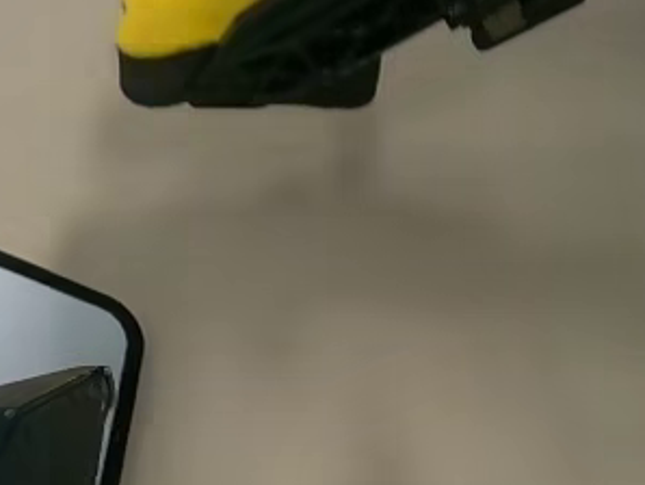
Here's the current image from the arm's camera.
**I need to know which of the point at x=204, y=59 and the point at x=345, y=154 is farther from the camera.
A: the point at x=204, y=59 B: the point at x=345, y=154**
B

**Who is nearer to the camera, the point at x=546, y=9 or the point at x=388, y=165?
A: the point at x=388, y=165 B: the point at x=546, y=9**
B

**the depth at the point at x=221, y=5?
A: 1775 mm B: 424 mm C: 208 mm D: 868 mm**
C

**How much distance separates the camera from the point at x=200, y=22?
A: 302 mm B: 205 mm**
B

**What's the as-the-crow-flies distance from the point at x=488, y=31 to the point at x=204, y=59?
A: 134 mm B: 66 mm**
B

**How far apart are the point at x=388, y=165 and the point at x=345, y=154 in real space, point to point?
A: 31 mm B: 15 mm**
B

